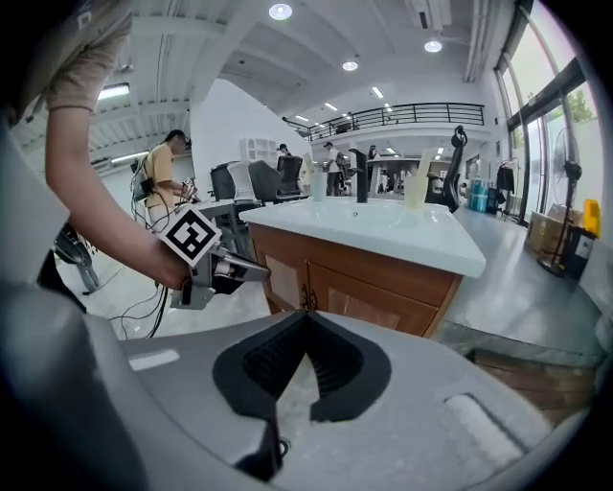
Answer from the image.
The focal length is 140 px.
Question: Is the camera closer to the spot at (320,283) than to the closed doors @ (369,293)?
Answer: nope

Question: How far is the spot at (241,287) from the closed doors @ (369,293)?
Answer: 126.9 cm

Question: the camera and the spot at (250,263) less than 46 cm apart?
Answer: yep

Question: Am I right that the spot at (373,267) is closer to the camera than the spot at (229,189), or not?
Answer: yep

Question: I want to know how far the spot at (209,324) is from the camera.
Answer: 86.6 cm

Question: Depth estimate for the spot at (241,287), please.
Answer: 125.4 cm

Question: how far apart the spot at (373,267) and the spot at (435,200)
Answer: 140.4 cm

